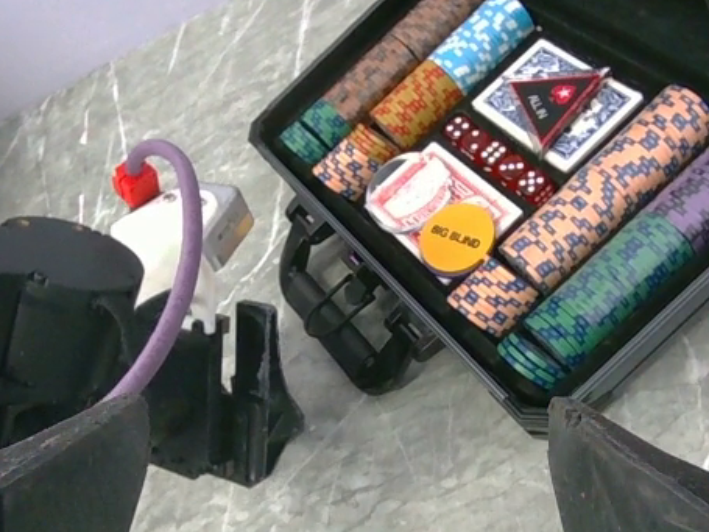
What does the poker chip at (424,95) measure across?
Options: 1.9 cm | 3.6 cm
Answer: 3.6 cm
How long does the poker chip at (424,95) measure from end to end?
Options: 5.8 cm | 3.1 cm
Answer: 5.8 cm
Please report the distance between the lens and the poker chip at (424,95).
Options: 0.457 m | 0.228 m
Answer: 0.457 m
